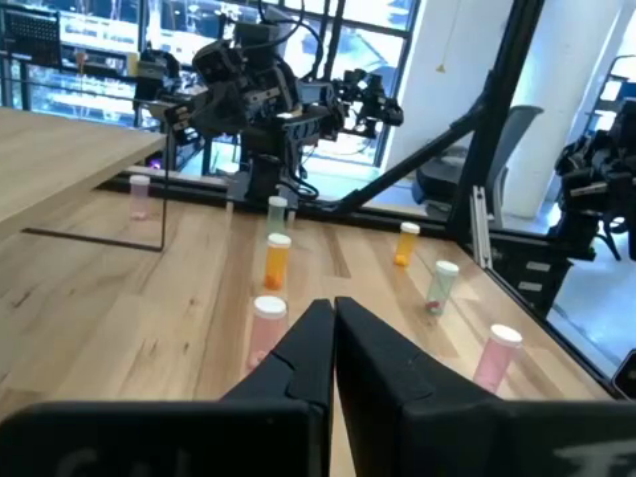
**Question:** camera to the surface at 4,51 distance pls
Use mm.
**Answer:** 3713

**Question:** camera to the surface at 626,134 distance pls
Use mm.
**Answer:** 744

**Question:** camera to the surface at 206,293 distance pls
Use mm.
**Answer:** 462

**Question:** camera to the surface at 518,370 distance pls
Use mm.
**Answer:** 446

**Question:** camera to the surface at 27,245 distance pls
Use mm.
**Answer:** 478

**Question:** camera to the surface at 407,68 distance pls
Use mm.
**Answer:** 4487

